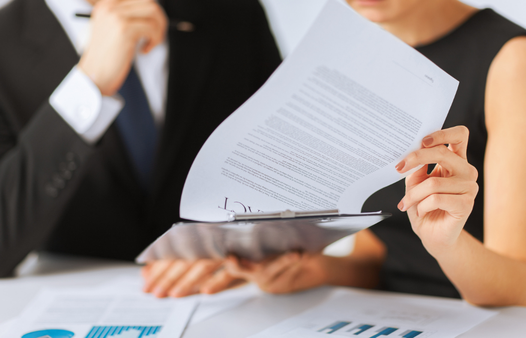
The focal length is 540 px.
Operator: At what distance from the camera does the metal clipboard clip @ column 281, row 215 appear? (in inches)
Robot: Approximately 19.4 inches.
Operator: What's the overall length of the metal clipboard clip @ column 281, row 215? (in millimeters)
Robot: Approximately 102 millimeters.
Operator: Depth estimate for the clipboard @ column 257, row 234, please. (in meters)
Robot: Approximately 0.557 meters.
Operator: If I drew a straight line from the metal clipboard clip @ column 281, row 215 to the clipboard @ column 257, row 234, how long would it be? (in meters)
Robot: Approximately 0.072 meters.
